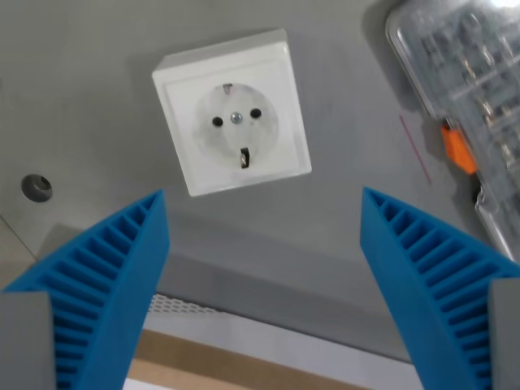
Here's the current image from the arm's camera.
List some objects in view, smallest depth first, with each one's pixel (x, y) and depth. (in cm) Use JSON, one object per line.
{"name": "white power socket", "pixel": [231, 109], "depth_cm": 23.8}
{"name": "transparent plastic organizer case", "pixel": [461, 58], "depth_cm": 24.4}

